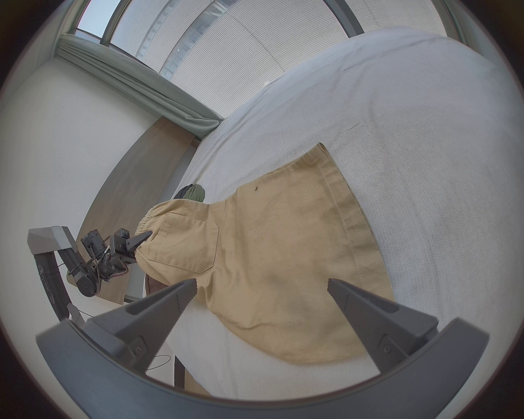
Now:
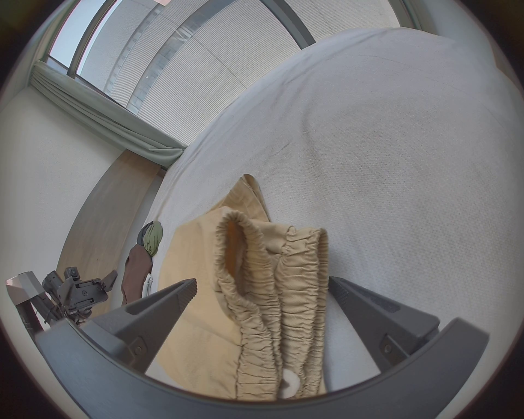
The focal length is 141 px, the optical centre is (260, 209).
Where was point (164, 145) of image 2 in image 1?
[201, 115]
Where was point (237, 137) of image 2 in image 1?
[296, 112]
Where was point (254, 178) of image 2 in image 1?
[325, 147]
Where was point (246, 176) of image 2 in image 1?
[320, 143]
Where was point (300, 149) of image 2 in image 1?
[368, 131]
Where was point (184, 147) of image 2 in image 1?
[221, 119]
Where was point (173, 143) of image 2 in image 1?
[210, 114]
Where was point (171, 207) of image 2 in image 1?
[215, 171]
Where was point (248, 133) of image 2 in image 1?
[309, 110]
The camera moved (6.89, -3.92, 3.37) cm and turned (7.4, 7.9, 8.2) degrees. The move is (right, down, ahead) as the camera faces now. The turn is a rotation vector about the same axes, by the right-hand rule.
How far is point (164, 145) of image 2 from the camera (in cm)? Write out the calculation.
Match in image 1: (201, 115)
Lens distortion: too large to triangulate
Estimated depth: about 102.1 cm
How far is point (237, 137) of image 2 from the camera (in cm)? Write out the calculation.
Match in image 1: (296, 112)
Lens distortion: too large to triangulate
Estimated depth: about 32.3 cm
